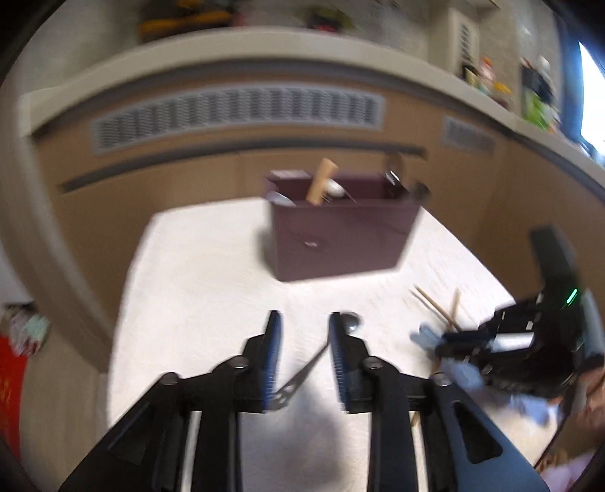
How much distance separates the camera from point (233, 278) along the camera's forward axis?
0.907 feet

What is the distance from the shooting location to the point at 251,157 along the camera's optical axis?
40.7 cm

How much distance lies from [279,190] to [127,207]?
36.2 centimetres

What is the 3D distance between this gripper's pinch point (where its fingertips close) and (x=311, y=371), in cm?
9.3

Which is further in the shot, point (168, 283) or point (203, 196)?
point (203, 196)

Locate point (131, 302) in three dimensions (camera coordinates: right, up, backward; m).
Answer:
(-0.212, -0.058, -0.226)

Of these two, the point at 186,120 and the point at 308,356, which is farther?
the point at 186,120

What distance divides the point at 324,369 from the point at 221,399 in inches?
6.20

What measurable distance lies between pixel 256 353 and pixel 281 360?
131 millimetres

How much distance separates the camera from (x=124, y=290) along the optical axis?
1.663ft

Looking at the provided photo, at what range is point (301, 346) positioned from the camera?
0.698 feet

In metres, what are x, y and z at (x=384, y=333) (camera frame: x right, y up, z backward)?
(0.086, -0.082, -0.226)

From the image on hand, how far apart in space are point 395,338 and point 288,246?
15.0 cm

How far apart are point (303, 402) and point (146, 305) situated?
20.7cm

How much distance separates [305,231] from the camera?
237 millimetres

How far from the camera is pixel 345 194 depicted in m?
0.277

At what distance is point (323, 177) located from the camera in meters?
0.273

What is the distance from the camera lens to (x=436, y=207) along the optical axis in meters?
0.599

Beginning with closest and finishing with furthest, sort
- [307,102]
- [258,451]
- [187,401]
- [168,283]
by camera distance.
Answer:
[187,401], [258,451], [168,283], [307,102]

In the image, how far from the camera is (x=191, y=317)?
8.88 inches

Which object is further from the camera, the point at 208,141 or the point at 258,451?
the point at 208,141

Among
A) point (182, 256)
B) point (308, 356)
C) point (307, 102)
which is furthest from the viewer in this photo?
point (307, 102)

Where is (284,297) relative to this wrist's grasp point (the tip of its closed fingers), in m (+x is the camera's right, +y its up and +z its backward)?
(-0.021, -0.012, -0.129)

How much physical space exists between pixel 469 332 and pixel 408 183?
444 millimetres

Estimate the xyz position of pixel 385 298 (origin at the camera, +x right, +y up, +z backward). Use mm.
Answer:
(99, -52, -265)

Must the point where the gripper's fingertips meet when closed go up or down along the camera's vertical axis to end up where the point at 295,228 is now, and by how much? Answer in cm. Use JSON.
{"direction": "up", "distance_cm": 6.2}

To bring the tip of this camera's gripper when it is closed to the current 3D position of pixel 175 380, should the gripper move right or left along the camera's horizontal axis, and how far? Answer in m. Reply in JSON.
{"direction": "left", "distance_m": 0.044}
